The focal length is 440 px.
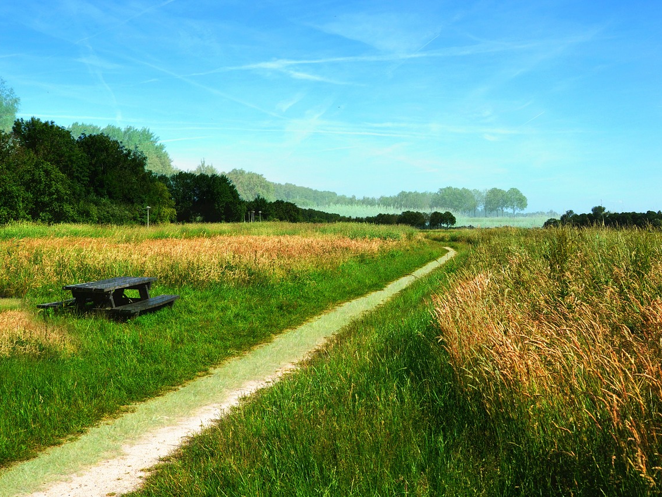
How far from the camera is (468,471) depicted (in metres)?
3.08

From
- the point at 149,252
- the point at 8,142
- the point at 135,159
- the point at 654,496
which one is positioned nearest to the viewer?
the point at 654,496

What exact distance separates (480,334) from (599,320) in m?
1.18

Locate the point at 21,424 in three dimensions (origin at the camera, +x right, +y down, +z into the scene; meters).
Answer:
(-3.19, 1.82, 4.68)

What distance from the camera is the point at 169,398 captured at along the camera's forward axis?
559 cm

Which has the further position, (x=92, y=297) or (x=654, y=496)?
(x=92, y=297)

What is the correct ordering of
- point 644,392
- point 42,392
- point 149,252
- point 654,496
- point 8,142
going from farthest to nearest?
point 8,142 > point 149,252 > point 42,392 > point 644,392 > point 654,496

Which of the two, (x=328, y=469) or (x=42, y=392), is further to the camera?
(x=42, y=392)

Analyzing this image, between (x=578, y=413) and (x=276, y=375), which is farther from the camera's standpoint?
(x=276, y=375)

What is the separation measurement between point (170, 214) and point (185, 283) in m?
65.3

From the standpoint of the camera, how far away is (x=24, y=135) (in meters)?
51.2

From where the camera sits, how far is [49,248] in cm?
1333

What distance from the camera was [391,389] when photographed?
4.46 metres

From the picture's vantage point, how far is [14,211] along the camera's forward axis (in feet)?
123

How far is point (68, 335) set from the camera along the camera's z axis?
23.7 ft

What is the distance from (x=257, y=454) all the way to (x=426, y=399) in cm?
168

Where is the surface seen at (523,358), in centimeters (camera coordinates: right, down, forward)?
(161, 92, 365)

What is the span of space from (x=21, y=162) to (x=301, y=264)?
40.9m

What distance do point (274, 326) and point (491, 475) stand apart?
6.36 meters

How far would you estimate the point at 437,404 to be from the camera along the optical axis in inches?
162

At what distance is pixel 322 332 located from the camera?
28.2 ft

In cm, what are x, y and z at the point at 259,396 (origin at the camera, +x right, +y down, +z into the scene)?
(-83, 173, 523)

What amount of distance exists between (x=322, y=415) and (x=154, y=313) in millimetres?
6154
